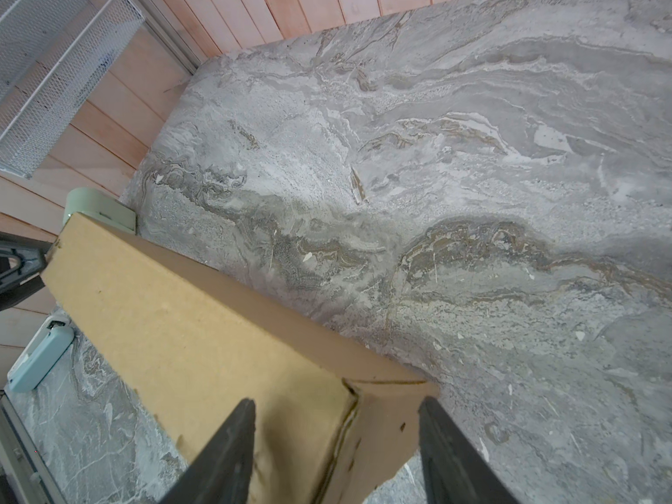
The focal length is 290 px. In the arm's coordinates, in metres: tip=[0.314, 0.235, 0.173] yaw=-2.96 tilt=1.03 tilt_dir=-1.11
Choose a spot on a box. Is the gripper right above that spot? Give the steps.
Box: at (203, 344)
Spot straight below the gripper: (332, 413)
Error right in the image: about -0.061 m
Error up in the image: about 0.026 m
Image right, in the arm's axes = (cos(yaw), sin(yaw)) = (cos(-2.96), sin(-2.96)) = (-0.984, -0.181)
Image up, in the arm's axes = (-sin(yaw), cos(yaw)) = (0.181, -0.984)
Move = error right * image right + error up * image up = -0.061 * (-0.984, -0.181) + 0.026 * (0.181, -0.984) = (0.065, -0.015) m
Target = tip + move = (0.314, 0.235) + (0.065, -0.015) = (0.379, 0.220) m
Distance to move = sqrt(0.065^2 + (-0.015)^2) = 0.067 m
Lined up (within 0.02 m)? 0.067 >= 0.02, so no
